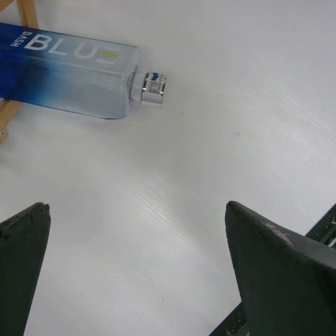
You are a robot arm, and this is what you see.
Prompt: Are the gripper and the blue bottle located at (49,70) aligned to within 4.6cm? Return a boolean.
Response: false

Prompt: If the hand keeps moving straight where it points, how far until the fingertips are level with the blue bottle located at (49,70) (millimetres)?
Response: 174mm.

